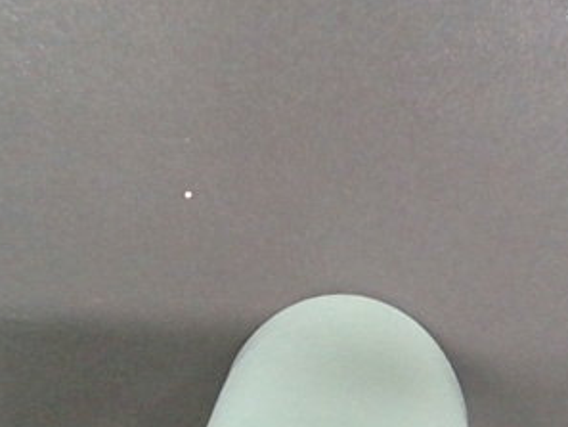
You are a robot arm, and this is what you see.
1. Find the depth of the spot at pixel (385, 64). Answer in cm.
19.9 cm
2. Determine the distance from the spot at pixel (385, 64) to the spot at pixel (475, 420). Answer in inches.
4.0 in
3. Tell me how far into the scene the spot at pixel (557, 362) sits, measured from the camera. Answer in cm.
19.8 cm
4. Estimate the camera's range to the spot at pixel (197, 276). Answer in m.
0.209 m
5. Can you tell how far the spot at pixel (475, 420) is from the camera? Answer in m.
0.202 m
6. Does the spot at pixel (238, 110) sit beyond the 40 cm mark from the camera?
Nope
